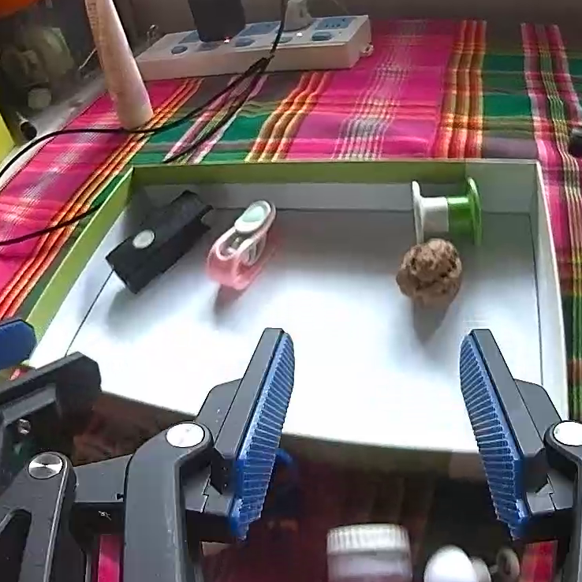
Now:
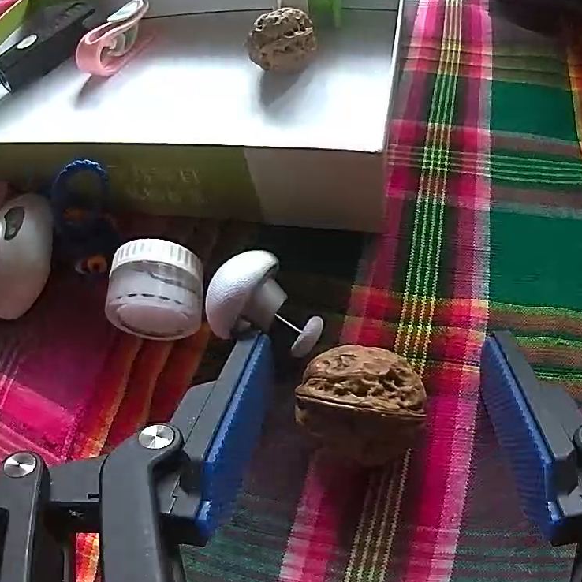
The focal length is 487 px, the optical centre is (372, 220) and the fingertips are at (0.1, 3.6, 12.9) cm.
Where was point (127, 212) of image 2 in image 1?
[310, 471]
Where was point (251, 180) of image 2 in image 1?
[448, 468]
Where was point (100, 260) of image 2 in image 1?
[293, 524]
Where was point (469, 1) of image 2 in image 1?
out of view
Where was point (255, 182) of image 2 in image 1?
[451, 468]
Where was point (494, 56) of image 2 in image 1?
out of view
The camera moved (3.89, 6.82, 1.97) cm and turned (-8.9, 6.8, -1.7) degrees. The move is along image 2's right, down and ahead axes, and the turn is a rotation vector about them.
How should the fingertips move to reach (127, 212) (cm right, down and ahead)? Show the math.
In image 1: (310, 471)
Lens distortion: too large to triangulate
Depth by eye ≈ 15.5 cm
Right of the camera ≈ -8.6 cm
Down from the camera ≈ -0.3 cm
From the fingertips = (right, down, depth) − fingertips = (-8.6, -0.3, 15.5) − (0.1, 3.6, 12.9) = (-8.7, -3.9, 2.6) cm
Between the fingers? no
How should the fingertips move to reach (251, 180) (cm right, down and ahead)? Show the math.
In image 1: (448, 468)
Lens distortion: too large to triangulate
Depth by eye ≈ 13.6 cm
Right of the camera = (x − centre x) × depth ÷ focal length = (251 − 372) × 13.6 ÷ 487 = -3.4 cm
Down from the camera = (y − centre y) × depth ÷ focal length = (180 − 220) × 13.6 ÷ 487 = -1.1 cm
From the fingertips = (right, down, depth) − fingertips = (-3.4, -1.1, 13.6) − (0.1, 3.6, 12.9) = (-3.5, -4.7, 0.7) cm
Between the fingers? no
